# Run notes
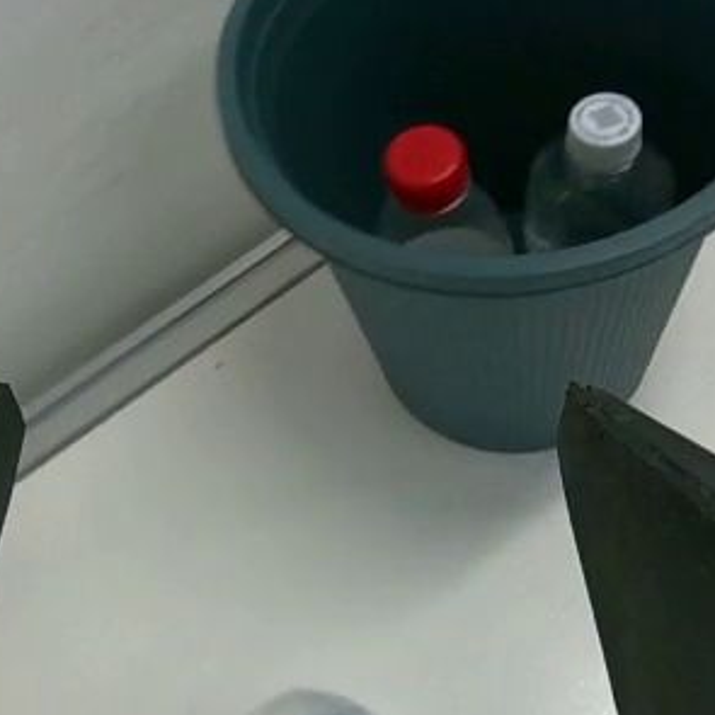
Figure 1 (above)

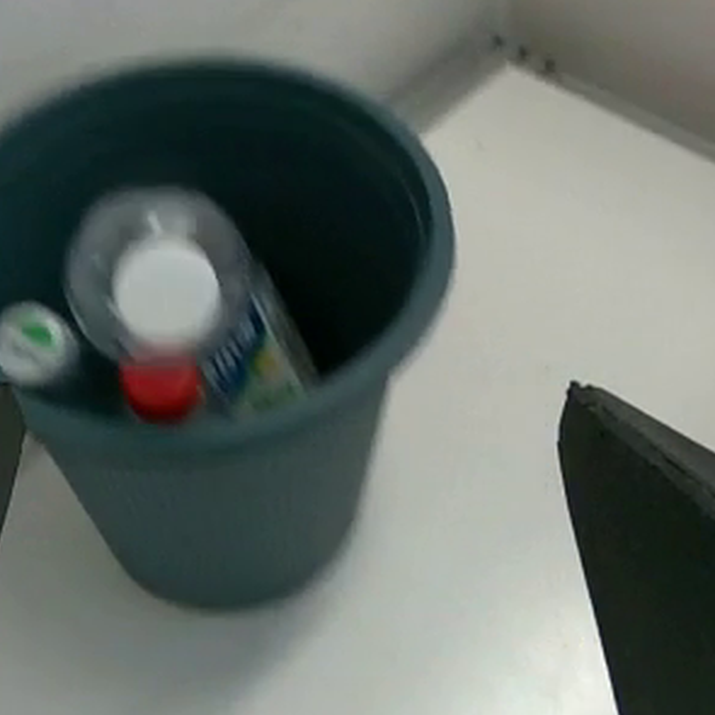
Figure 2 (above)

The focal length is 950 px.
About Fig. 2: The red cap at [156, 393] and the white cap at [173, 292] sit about 10.1 centimetres from each other.
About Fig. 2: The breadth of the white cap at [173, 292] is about 3.2 centimetres.
